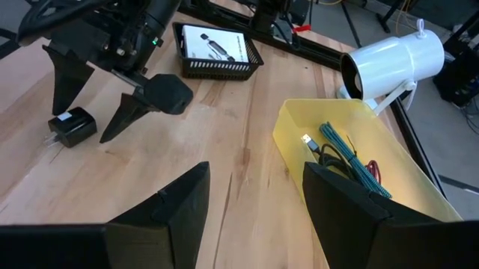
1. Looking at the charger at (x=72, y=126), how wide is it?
A gripper closing on the charger at (x=72, y=126) needs an opening of about 38 mm.
